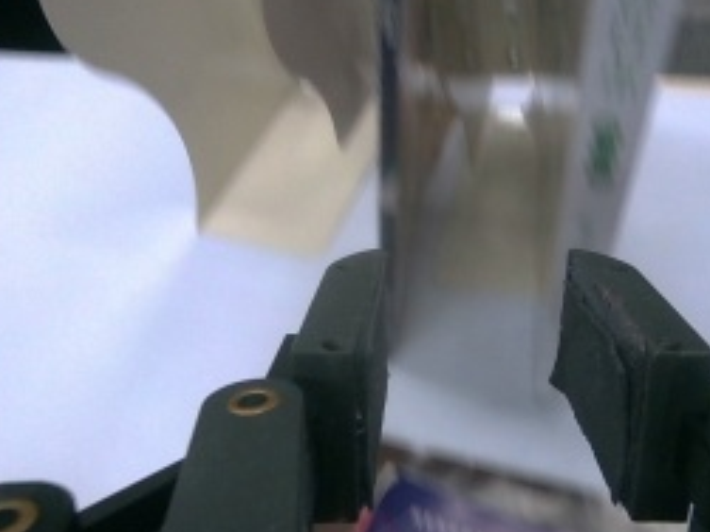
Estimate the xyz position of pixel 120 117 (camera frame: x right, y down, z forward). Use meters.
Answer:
(-0.172, -0.110, 0.472)

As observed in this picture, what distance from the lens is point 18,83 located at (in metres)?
0.536

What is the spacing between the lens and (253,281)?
0.348 metres

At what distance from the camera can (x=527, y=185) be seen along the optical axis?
0.340 m

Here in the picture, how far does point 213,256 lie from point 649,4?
0.958ft

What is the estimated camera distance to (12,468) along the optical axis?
31.5 centimetres

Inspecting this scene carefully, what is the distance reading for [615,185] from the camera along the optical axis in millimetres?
152

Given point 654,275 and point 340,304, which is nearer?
point 340,304

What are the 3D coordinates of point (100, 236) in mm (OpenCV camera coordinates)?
(-157, -19, 400)

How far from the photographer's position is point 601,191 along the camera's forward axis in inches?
6.09

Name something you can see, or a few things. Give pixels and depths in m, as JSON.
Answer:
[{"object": "upright book", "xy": [502, 46], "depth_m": 0.346}]

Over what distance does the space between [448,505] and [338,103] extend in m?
0.227

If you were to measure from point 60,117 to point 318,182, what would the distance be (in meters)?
0.237

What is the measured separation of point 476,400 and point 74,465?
193 mm

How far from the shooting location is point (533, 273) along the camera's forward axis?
12.04 inches

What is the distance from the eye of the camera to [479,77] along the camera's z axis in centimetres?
35.2

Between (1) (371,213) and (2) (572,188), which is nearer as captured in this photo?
(2) (572,188)
